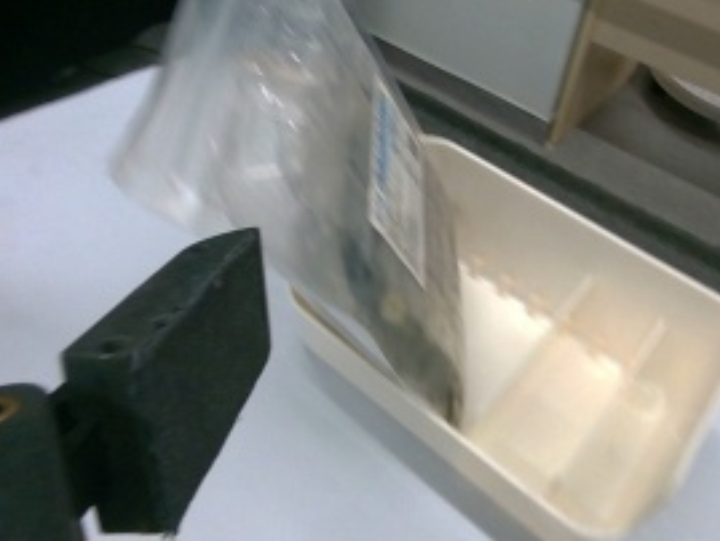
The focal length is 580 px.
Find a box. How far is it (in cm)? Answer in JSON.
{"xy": [595, 333], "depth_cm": 38.0}
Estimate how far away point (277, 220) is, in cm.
19.2
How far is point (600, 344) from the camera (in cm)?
38.0
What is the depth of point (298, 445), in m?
0.320
